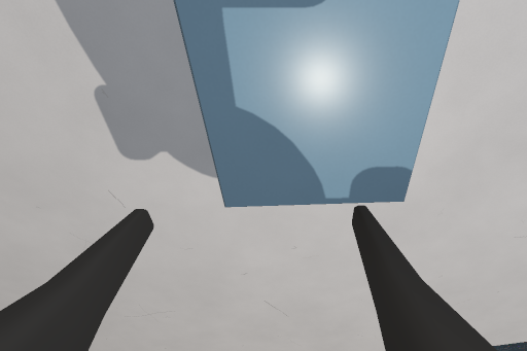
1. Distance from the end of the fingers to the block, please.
roughly 6.3 centimetres
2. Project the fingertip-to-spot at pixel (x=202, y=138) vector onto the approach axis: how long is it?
roughly 5.3 centimetres
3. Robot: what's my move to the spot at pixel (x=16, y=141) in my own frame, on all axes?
left 14.9 centimetres, up 0.8 centimetres, forward 5.3 centimetres
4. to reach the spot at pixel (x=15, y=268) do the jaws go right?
nope
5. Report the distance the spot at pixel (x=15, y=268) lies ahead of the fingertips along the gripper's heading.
roughly 5.3 centimetres
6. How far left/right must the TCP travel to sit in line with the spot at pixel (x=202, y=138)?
left 3.6 centimetres
